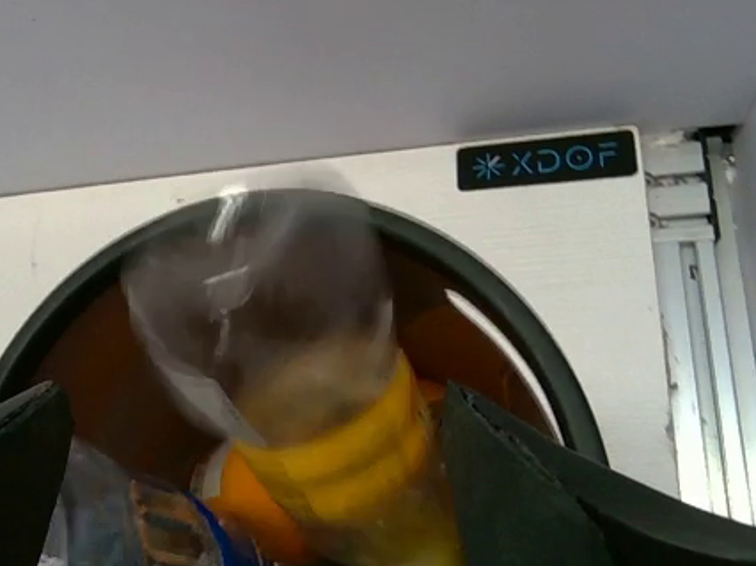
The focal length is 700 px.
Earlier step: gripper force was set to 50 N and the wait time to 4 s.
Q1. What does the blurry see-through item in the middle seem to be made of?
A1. It seems to be made of clear plastic.

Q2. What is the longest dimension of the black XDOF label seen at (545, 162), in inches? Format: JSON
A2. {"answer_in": 4.3}

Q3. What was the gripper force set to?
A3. 50 N

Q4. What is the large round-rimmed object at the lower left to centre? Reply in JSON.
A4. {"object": "round bin or bucket"}

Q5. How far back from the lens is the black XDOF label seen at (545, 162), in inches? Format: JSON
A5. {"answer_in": 17.8}

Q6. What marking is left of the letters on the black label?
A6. a blue starburst symbol

